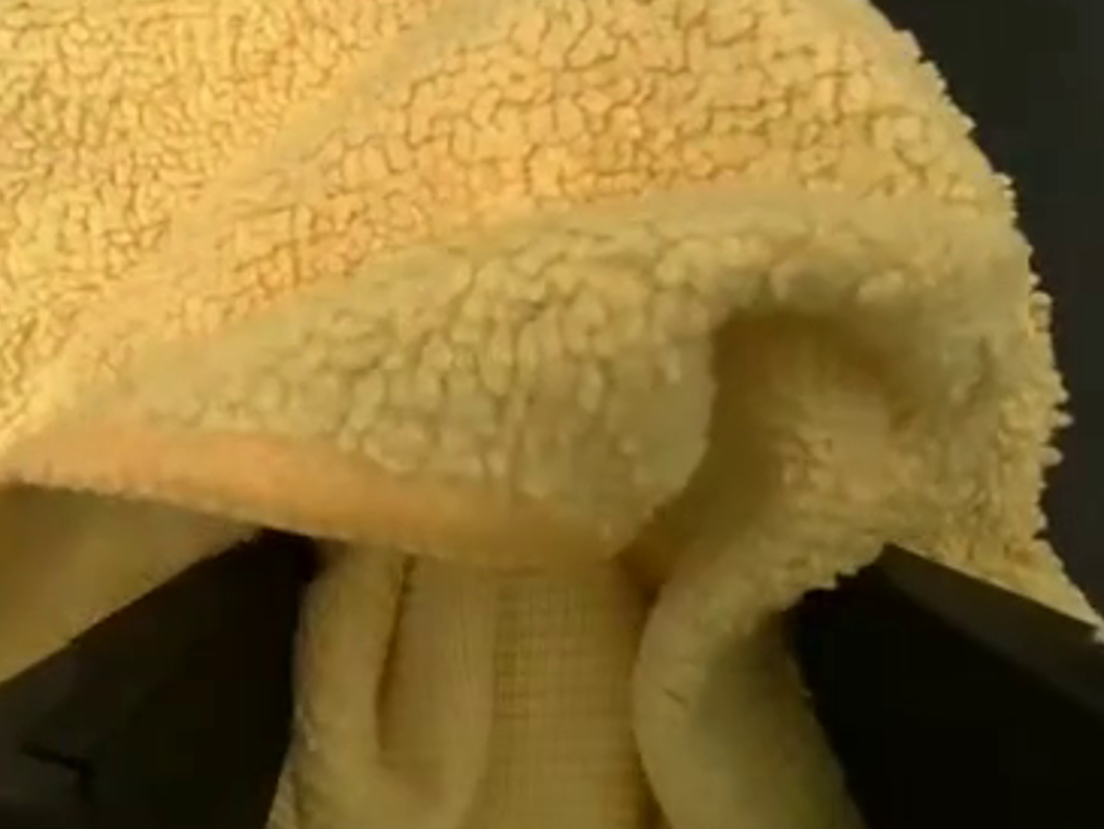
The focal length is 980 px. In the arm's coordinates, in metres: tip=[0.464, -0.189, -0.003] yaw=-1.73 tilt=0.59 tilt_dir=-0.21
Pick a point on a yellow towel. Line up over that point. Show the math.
Yellow towel: at (418, 222)
Spot straight below the gripper: (546, 583)
Offset right in the picture ≈ -0.014 m
Offset up in the picture ≈ 0.026 m
Picture right, in the arm's axes = (cos(yaw), sin(yaw)) = (cos(-1.73), sin(-1.73)) = (-0.159, -0.987)
Picture up, in the arm's axes = (-sin(yaw), cos(yaw)) = (0.987, -0.159)
Move = offset right × picture right + offset up × picture up = -0.014 × (-0.159, -0.987) + 0.026 × (0.987, -0.159) = (0.028, 0.010) m
Goal = tip + move = (0.464, -0.189) + (0.028, 0.010) = (0.492, -0.179) m
Length of the move = √(0.028² + 0.010²) = 0.030 m
Already lined up (within 0.02 m)? 0.030 ≥ 0.02, so no
